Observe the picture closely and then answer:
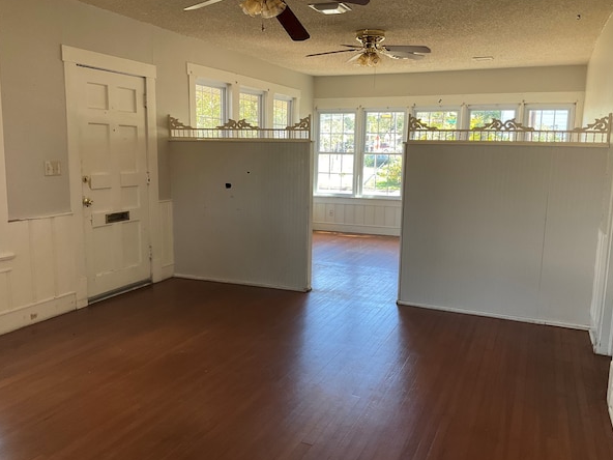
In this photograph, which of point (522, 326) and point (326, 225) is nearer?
point (522, 326)

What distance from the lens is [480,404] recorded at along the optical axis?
295cm

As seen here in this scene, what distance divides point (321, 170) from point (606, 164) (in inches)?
225

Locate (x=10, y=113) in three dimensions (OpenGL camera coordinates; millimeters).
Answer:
(-2278, 898, -3884)

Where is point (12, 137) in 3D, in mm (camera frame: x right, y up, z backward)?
(-2278, 719, -3910)

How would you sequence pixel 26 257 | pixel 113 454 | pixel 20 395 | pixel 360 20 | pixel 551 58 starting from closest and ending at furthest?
pixel 113 454
pixel 20 395
pixel 26 257
pixel 360 20
pixel 551 58

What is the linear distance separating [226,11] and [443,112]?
4733 mm

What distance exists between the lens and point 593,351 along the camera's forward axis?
375 cm

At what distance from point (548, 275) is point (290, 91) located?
5234mm

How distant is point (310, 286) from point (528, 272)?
2157 mm

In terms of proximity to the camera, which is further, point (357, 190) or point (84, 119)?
point (357, 190)

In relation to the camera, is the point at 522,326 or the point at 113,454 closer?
the point at 113,454

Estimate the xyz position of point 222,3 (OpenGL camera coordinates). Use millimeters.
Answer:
(-743, 1992, -4429)

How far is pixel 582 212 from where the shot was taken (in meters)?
4.16

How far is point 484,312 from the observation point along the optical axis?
4.56 meters

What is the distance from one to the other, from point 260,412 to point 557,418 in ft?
5.49

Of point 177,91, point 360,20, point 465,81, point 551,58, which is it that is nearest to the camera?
point 360,20

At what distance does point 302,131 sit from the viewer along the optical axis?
5.08 metres

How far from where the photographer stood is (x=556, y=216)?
4233mm

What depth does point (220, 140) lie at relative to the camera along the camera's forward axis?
214 inches

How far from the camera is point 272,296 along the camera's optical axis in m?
5.09

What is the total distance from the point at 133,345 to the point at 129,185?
1972mm

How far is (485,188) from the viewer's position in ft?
14.5
